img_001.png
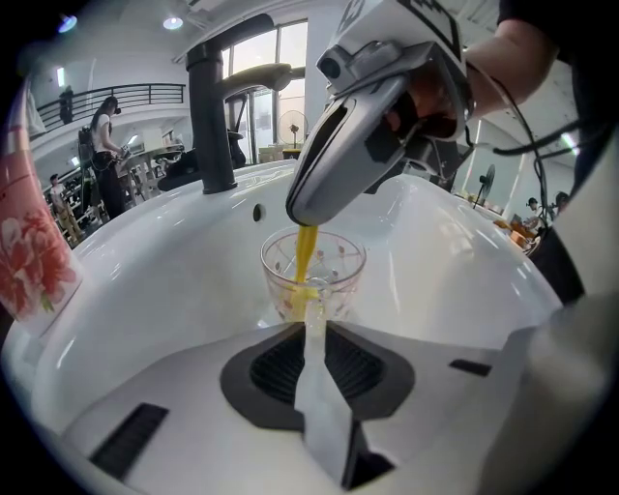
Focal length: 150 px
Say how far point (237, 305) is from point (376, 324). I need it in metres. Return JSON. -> {"answer_m": 0.160}
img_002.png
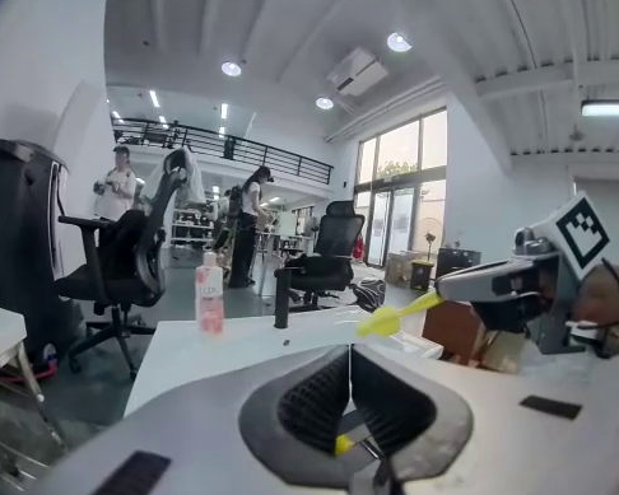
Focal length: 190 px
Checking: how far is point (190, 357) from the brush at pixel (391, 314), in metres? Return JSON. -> {"answer_m": 0.434}
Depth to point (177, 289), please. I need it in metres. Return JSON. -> {"answer_m": 2.222}
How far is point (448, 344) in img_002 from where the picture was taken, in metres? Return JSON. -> {"answer_m": 0.990}
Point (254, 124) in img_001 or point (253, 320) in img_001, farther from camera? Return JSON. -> {"answer": "point (254, 124) in img_001"}
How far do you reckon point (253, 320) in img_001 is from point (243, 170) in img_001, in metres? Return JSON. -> {"answer_m": 0.265}
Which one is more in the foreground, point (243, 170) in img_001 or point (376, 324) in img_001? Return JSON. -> {"answer": "point (376, 324) in img_001"}
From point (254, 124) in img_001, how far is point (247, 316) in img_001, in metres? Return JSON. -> {"answer_m": 5.075}
